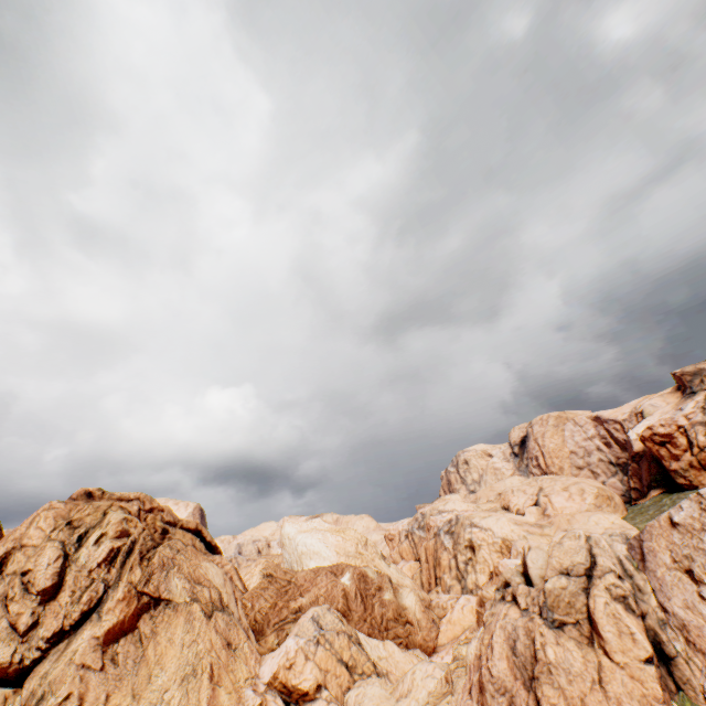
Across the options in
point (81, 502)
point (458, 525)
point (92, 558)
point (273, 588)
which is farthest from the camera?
point (458, 525)

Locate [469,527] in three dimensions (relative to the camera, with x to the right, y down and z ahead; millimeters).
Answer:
(21079, 31669, 63938)

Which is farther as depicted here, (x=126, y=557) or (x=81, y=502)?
(x=81, y=502)

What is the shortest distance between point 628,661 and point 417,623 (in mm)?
36024

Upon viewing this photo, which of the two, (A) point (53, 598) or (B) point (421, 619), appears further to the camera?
(B) point (421, 619)

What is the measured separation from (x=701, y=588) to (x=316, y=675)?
31574 millimetres

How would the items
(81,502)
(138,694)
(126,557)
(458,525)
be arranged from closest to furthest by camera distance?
1. (138,694)
2. (126,557)
3. (81,502)
4. (458,525)

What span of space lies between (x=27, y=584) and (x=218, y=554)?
2545cm

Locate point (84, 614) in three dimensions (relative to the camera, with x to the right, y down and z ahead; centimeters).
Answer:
(-2219, 2164, 2916)

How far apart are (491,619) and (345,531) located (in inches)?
1516

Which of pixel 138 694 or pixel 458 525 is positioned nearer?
pixel 138 694

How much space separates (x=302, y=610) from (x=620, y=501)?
64.1m

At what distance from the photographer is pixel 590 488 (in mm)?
67875

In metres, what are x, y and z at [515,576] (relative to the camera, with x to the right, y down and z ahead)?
(11.24, 15.42, 24.38)

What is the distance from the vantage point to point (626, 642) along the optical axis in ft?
52.9

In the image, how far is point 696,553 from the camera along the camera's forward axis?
669 inches

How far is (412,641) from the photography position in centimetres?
4322

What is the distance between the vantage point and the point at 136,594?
31.7 m

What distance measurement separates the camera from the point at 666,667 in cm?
1617

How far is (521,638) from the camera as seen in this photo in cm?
1988

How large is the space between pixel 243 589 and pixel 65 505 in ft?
76.4

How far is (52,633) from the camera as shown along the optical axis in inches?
1099

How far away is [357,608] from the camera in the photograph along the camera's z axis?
4166 cm
